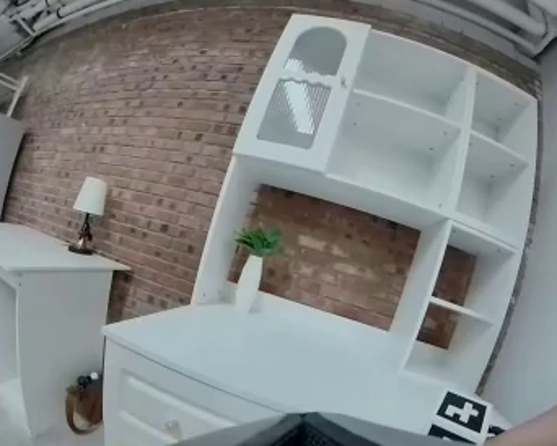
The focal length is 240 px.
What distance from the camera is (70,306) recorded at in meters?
0.817

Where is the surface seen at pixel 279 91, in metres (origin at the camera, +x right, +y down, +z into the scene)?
(-0.001, -0.446, 0.835)

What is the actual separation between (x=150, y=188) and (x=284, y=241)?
0.751 meters

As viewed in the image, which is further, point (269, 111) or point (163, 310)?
point (163, 310)

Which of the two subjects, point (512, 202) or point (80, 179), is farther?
point (80, 179)

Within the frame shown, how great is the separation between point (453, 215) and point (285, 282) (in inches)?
26.80

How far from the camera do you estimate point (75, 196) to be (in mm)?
1345

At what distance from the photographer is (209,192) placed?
116.8 cm

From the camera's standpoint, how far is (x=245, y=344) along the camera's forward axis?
0.555 metres

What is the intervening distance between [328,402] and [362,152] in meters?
0.926

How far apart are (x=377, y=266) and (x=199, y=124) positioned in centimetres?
108.8

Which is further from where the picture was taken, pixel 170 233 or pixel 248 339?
pixel 170 233

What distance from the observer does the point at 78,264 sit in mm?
902

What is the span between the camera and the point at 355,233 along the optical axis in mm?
1010

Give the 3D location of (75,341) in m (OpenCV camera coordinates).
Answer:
(-0.906, 0.451, 0.831)

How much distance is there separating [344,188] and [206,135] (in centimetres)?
77.7

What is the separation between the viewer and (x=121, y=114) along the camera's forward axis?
1.381 metres

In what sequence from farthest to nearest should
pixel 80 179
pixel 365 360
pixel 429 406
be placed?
pixel 80 179
pixel 365 360
pixel 429 406

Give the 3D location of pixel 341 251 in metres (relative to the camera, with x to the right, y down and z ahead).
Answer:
(0.261, 0.113, 1.006)

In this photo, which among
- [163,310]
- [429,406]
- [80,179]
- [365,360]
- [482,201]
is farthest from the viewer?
[80,179]

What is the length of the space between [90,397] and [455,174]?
168.6cm

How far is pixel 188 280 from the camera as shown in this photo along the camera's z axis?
3.621 ft

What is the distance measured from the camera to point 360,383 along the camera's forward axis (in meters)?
0.479
